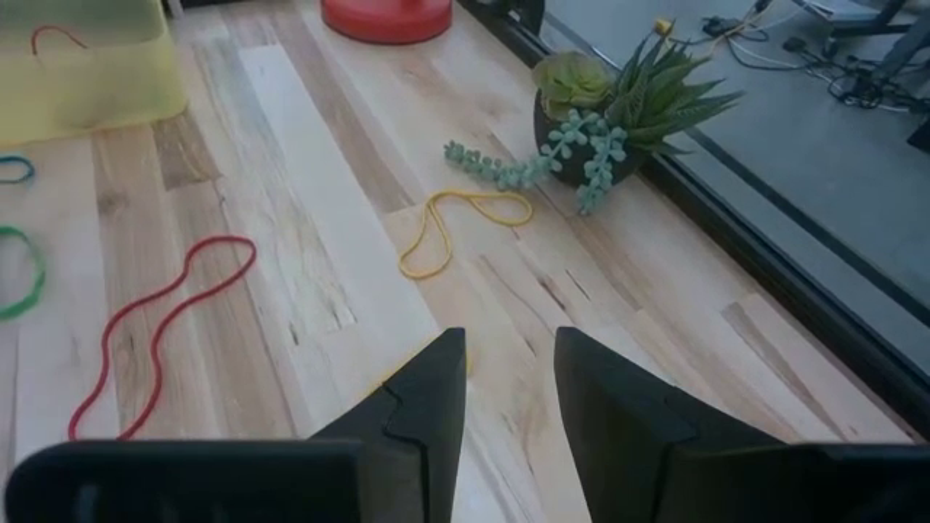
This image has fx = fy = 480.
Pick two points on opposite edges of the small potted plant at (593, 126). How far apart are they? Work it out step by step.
Real size ≈ 11.0 cm
Edges: (538, 64), (634, 172)
Size in pixels = √((634 - 538)² + (172 - 64)²) = 144 px
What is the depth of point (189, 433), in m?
0.24
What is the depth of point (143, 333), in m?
0.27
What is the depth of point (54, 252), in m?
0.30
